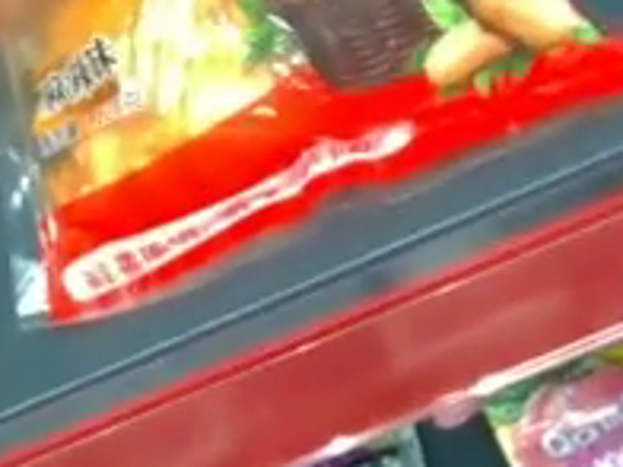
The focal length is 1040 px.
Estimate how far from the lens the spot at pixel (112, 81) is. Measure in cm. Leave out the unit. Answer: 27.8
Checking: how far is the spot at pixel (338, 363) from my camera right now in cm? Leave out the unit. Answer: 27.6
Please give distance of the spot at pixel (433, 366) from the spot at pixel (297, 71). Measure in cm. Leave out the unit. Answer: 8.5
Are the camera and the spot at pixel (297, 71) separated by more than 58cm? Answer: Nope.
How far away from the viewer does the spot at pixel (595, 4) sit in cm? Leave out the unit. Answer: 31.5
Range to the spot at pixel (192, 258) in cm? Leave out the unit. Answer: 28.8
